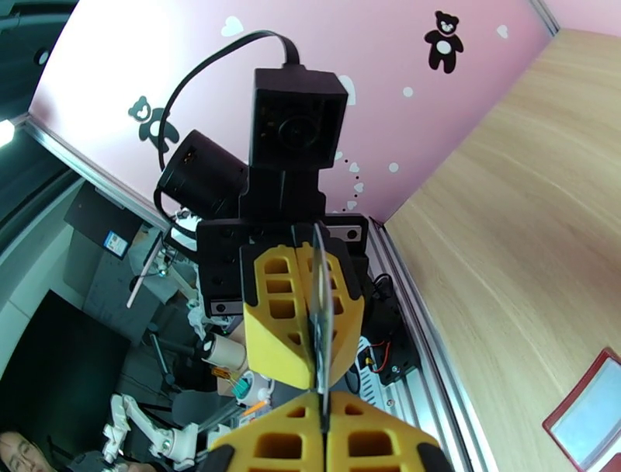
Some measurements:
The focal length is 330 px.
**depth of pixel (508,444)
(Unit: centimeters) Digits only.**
25.3

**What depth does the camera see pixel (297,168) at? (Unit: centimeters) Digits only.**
15.9

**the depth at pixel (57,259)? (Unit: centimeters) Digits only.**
274.9

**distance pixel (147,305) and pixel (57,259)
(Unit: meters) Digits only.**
1.400

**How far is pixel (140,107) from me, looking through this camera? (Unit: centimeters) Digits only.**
57.0

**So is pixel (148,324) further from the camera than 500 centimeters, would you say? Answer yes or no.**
no

